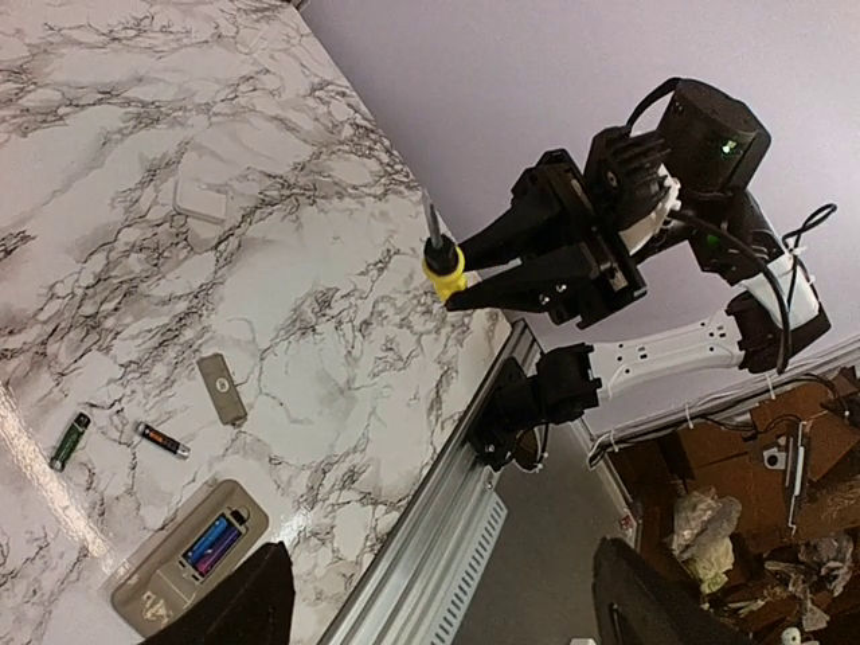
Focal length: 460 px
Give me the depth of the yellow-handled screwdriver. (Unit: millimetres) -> 187
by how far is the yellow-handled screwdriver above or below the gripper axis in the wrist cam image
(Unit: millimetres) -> up by 37
